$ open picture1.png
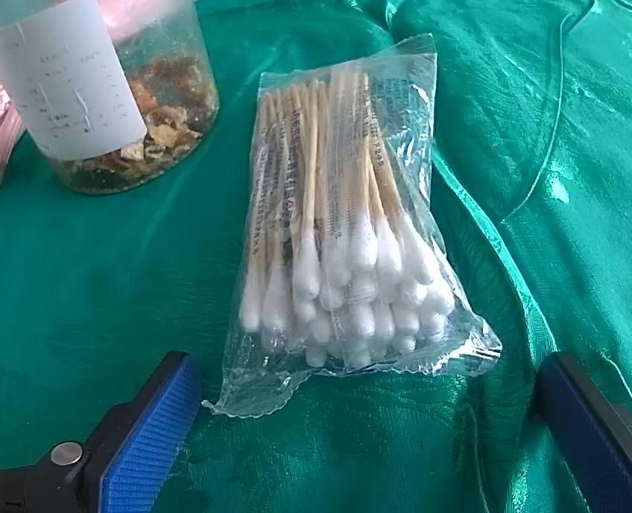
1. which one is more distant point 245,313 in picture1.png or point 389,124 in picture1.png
Point 389,124 in picture1.png.
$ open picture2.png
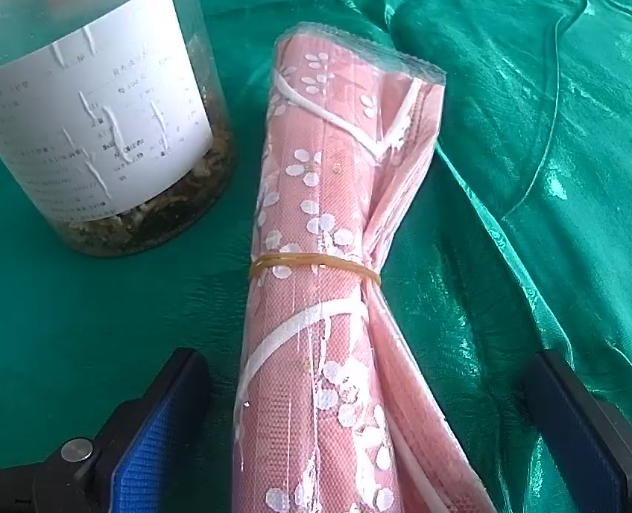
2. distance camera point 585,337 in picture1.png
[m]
0.109 m.
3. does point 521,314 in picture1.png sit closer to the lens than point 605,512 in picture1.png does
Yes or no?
No.
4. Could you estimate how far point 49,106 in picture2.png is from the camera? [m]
0.094 m.
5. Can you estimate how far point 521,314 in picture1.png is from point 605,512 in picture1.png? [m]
0.058 m.
